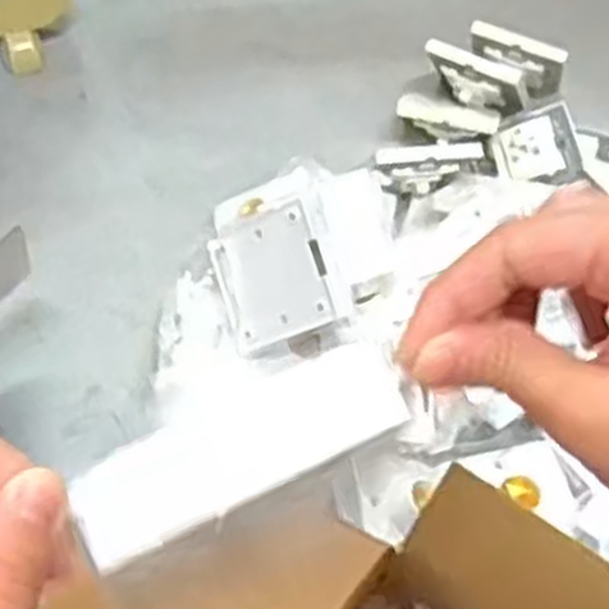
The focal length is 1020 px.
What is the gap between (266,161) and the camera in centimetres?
91.5

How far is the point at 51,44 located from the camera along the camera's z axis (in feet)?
3.103

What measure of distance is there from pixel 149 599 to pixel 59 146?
1.412 ft

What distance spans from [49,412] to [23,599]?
544 millimetres

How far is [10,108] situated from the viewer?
902 mm

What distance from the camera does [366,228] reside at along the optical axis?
70.1cm

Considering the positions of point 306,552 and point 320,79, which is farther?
point 320,79

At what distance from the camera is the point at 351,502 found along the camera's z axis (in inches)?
25.60

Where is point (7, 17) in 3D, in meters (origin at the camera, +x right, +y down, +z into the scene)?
(-0.262, -0.252, 0.905)

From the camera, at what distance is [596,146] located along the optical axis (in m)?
0.876

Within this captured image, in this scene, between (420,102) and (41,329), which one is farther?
(420,102)

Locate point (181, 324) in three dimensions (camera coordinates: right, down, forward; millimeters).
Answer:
(-87, 14, 719)

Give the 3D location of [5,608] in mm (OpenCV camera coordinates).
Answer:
(-61, 62, 204)

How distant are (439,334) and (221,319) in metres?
0.486

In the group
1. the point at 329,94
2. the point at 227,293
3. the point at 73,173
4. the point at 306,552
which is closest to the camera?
the point at 306,552

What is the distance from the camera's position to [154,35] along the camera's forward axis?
38.19 inches

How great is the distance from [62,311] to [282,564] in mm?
289

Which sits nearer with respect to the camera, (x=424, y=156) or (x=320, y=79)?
(x=424, y=156)

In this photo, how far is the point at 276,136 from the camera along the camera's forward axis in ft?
3.080

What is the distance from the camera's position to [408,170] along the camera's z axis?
0.810 meters

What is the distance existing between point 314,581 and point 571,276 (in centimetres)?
41.2

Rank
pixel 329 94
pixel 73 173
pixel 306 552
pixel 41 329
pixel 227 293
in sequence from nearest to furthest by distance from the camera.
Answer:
pixel 306 552, pixel 227 293, pixel 41 329, pixel 73 173, pixel 329 94
